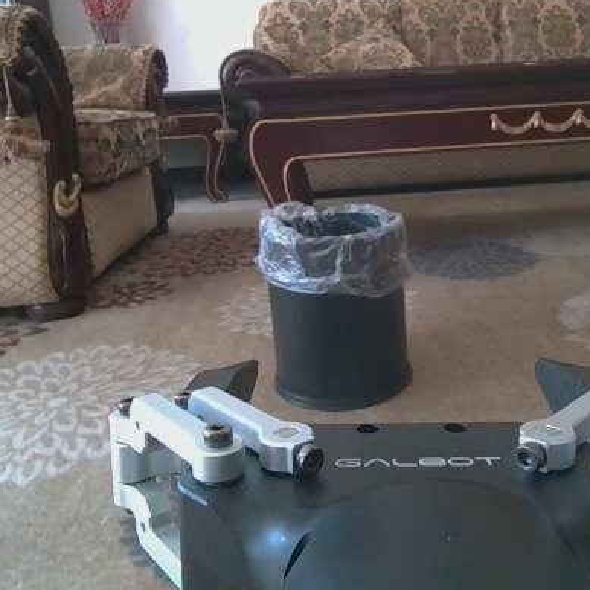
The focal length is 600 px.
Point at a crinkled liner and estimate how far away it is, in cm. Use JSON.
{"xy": [349, 249], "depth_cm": 84.8}
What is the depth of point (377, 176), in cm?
270.0
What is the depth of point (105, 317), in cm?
136.4
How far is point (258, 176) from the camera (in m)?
1.486
